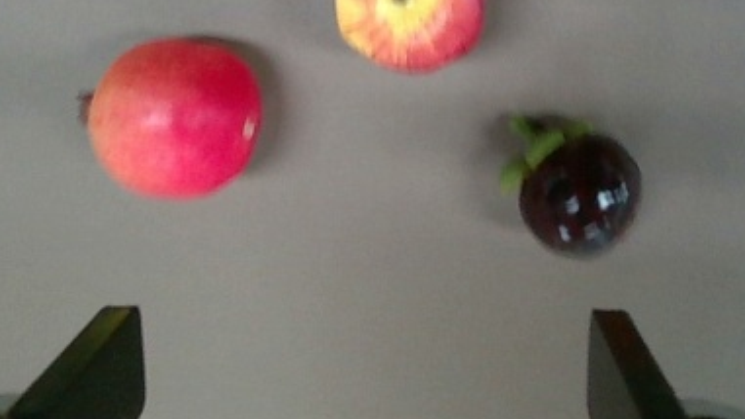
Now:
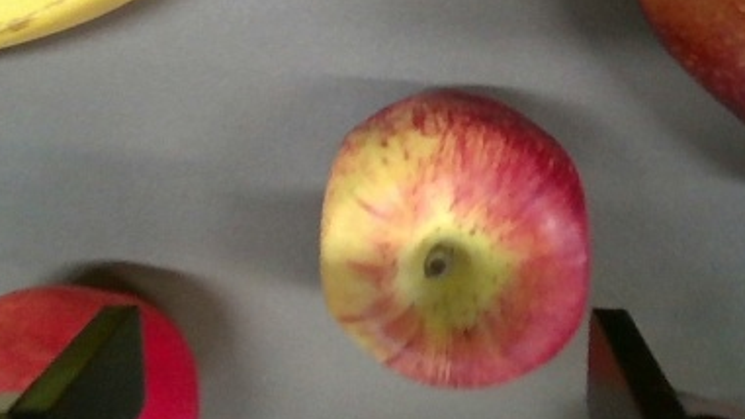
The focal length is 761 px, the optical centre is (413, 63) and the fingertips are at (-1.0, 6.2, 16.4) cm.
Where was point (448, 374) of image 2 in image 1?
[406, 60]
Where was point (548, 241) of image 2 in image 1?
out of view
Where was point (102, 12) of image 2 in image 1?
out of view
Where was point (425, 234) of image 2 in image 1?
out of view
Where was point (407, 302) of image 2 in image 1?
[383, 18]
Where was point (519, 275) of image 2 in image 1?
[442, 1]
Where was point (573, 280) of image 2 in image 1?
[473, 6]
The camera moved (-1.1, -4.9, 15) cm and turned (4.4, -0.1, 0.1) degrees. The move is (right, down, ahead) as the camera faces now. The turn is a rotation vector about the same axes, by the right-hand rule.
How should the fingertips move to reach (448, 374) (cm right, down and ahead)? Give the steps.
In image 1: (406, 60)
Lens distortion: small
With the camera's turn undone = (406, 60) rotated by (-4.4, 0.1, -0.1) degrees = (407, 119)
Shift in y = 119 - 374 = -255 px
Pixels from centre = 119 - 63 = 56 px
Depth = (focal length × move down - pixels from centre × move ahead) / shift = (761 × (-4.9) - 56 × 15) / (-255) = (-3728.9 - 840) / (-255) = -4568.9 / (-255) = 17.9 cm
Right of the camera = (x - centre x) × depth / focal length = (448 - 413) × 17.9 / 761 = 0.8 cm
Down from the camera = (y - centre y) × depth / focal length = (374 - 63) × 17.9 / 761 = 7.3 cm
Offset = (right, down, depth) - fingertips = (0.8, 7.3, 17.9) - (-1.0, 6.2, 16.4) = (1.8, 1.1, 1.5) cm
If I closed now, would that point be between the fingertips? maybe
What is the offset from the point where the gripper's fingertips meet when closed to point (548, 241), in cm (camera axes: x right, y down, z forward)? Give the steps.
In image 1: out of view, so can't triangulate
Depth by eye ≈ 17.1 cm
Right of the camera = (x - centre x) × depth / focal length = (548 - 413) × 17.1 / 761 = 3.0 cm
Down from the camera = (y - centre y) × depth / focal length = (241 - 63) × 17.1 / 761 = 4.0 cm
Offset = (right, down, depth) - fingertips = (3.0, 4.0, 17.1) - (-1.0, 6.2, 16.4) = (4.0, -2.2, 0.7) cm
If I closed now, would that point be between the fingertips? no
